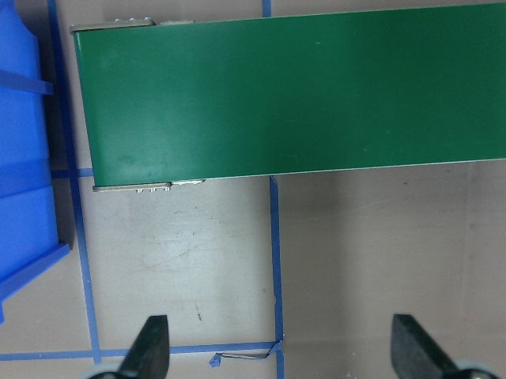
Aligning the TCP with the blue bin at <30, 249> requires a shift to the left.
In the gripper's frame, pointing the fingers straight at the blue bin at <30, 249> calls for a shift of 24.8 cm to the left and 2.7 cm down.
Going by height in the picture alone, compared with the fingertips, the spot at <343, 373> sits lower.
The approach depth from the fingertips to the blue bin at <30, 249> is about 22.0 cm.
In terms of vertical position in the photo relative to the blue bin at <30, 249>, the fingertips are further down.
